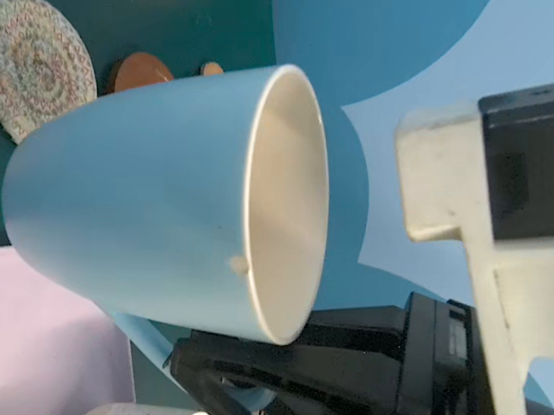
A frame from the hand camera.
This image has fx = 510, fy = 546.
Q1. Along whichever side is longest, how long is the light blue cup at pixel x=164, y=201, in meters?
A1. 0.115 meters

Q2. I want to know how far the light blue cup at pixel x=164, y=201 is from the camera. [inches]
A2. 5.7 inches

